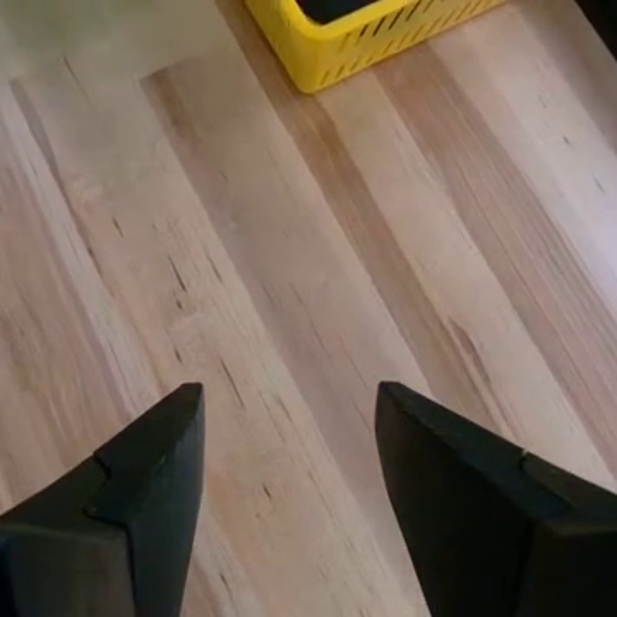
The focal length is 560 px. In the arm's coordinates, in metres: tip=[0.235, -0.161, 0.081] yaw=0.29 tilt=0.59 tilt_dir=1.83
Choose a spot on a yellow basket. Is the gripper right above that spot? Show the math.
Yellow basket: at (324, 50)
Going straight down, the gripper lands at: (271, 422)
Offset right in the image ~ 0.015 m
Offset up in the image ~ 0.117 m
Image right, in the arm's axes = (cos(yaw), sin(yaw)) = (cos(0.29), sin(0.29)) = (0.958, 0.286)
Image up, in the arm's axes = (-sin(yaw), cos(yaw)) = (-0.286, 0.958)
Move = offset right * image right + offset up * image up = 0.015 * (0.958, 0.286) + 0.117 * (-0.286, 0.958) = (-0.019, 0.116) m
Target = tip + move = (0.235, -0.161) + (-0.019, 0.116) = (0.216, -0.045) m
Length of the move = sqrt((-0.019)**2 + 0.116**2) = 0.118 m
Lined up (within 0.02 m)? 0.118 >= 0.02, so no
